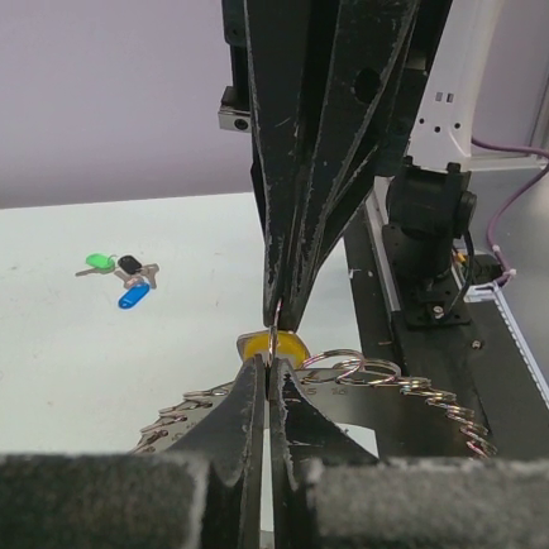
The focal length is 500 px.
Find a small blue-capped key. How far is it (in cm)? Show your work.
Location: (137, 291)
Edge pixels: (122, 307), (146, 283)
Size in pixels = √((146 − 122)² + (307 − 283)²) = 34 px
True size ≈ 4.5 cm
Depth = focal length × true size ÷ size in pixels = 500 × 4.5 ÷ 34 = 66.2 cm
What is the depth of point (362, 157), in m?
0.183
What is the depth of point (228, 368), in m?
0.523
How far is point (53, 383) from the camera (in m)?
0.527
